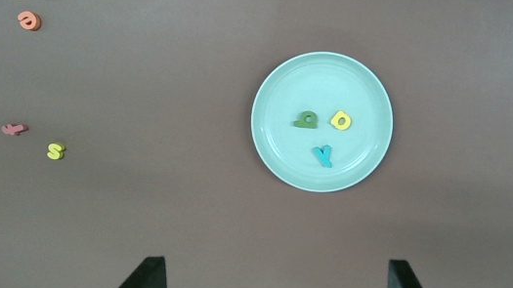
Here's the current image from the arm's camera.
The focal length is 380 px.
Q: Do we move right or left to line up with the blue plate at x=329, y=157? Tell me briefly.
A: My answer: right.
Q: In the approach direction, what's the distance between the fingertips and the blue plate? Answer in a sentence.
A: It's 39.2 cm.
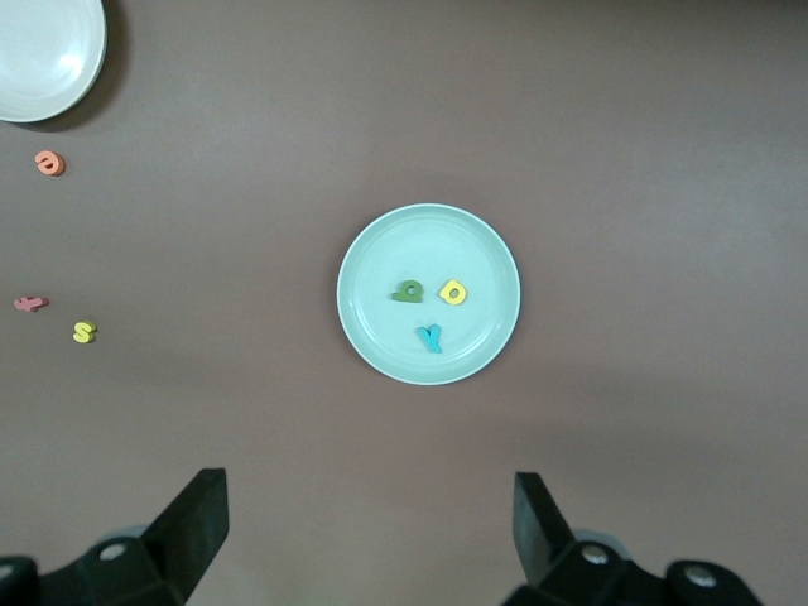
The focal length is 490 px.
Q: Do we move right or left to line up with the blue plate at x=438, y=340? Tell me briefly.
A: My answer: right.
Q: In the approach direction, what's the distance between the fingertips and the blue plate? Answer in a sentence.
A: It's 39.1 cm.
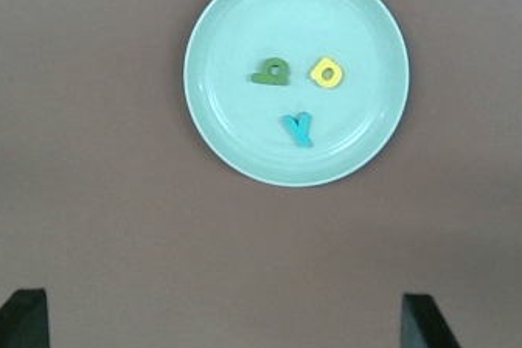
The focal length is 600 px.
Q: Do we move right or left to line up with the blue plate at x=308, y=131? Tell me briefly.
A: My answer: right.
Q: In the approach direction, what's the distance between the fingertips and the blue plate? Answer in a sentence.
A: It's 39.2 cm.
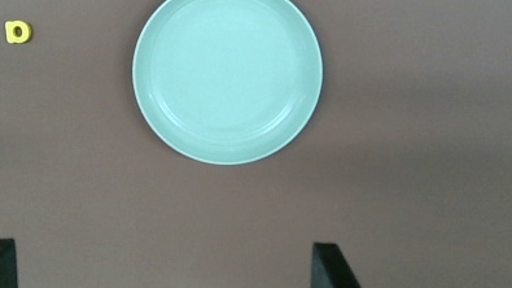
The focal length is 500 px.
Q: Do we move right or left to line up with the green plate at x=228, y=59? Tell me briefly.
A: My answer: right.
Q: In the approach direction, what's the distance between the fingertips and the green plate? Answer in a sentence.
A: It's 38.4 cm.
